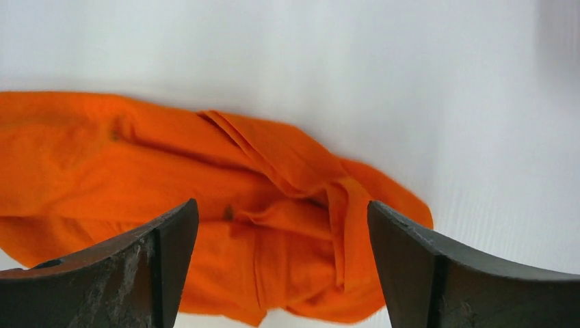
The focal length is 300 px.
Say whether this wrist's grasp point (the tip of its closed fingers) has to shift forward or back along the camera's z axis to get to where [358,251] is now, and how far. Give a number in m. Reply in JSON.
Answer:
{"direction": "forward", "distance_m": 0.068}

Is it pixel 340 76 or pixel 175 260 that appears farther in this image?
pixel 340 76

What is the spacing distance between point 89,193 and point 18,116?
0.09m

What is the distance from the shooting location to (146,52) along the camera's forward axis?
26.9 cm

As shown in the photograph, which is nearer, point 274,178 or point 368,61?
point 274,178

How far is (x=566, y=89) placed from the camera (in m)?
0.25

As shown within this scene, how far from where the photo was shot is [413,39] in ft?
0.85

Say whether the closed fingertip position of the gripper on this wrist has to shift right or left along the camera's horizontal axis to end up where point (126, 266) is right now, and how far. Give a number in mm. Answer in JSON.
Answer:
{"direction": "left", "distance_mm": 41}

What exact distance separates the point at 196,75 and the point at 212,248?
153 mm

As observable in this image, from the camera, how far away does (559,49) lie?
0.829ft

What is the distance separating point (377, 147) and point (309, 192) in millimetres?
78

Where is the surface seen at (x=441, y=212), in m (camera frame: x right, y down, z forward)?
(0.132, 0.041, 0.257)

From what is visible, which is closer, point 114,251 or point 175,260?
point 114,251

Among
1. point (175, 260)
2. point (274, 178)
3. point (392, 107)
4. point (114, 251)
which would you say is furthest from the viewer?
point (392, 107)

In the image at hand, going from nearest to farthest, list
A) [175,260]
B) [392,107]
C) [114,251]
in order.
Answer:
[114,251] → [175,260] → [392,107]

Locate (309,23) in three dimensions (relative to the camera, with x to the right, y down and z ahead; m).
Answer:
(0.017, -0.127, 0.262)

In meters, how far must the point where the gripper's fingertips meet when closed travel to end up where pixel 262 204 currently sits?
0.10

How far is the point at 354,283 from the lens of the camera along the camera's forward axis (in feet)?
0.73

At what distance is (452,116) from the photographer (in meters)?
0.26

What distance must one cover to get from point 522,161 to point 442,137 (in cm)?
7.1

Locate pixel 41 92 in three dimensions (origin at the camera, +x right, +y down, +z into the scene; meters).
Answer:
(-0.227, -0.067, 0.266)

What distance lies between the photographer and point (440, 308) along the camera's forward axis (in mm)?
79

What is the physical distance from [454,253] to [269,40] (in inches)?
9.28

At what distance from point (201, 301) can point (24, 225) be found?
0.18 m

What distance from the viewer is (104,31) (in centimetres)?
27.1

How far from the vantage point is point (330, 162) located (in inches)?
9.69

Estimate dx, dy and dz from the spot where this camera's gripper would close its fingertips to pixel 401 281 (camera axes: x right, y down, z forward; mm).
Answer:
(44, 20, -45)
